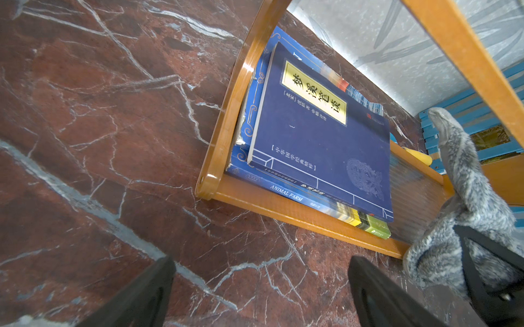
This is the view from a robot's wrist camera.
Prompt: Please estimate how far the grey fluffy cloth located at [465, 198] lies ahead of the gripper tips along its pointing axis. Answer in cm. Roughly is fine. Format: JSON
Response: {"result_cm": 9}

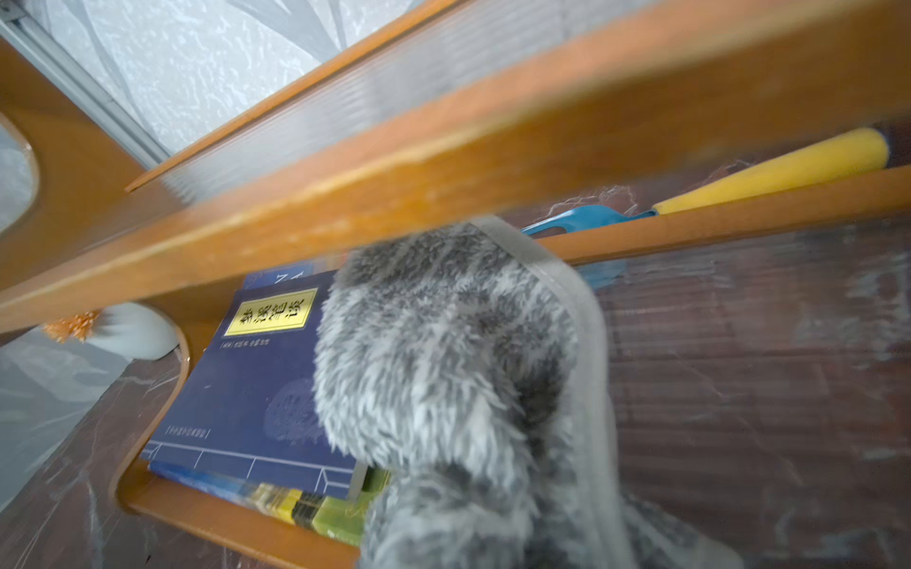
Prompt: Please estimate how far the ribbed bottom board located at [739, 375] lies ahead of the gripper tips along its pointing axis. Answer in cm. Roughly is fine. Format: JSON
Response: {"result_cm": 5}

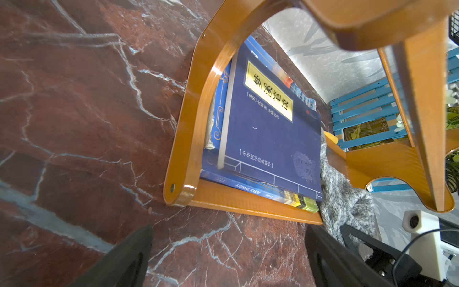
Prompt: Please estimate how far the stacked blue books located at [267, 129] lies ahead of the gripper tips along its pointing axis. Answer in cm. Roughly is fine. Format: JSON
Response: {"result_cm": 10}

